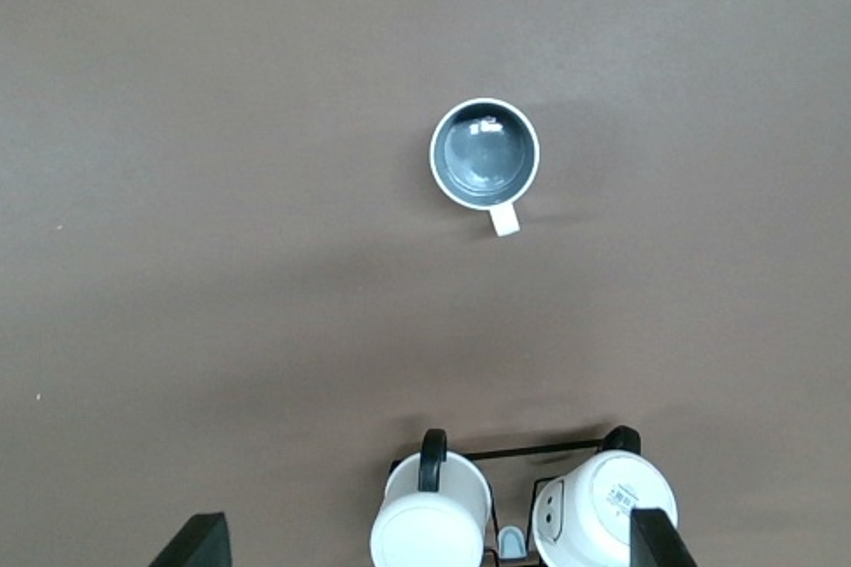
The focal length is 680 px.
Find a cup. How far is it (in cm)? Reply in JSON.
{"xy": [484, 154], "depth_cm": 59.3}
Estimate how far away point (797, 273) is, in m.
0.618
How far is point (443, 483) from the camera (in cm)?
55.2
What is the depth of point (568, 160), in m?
0.604
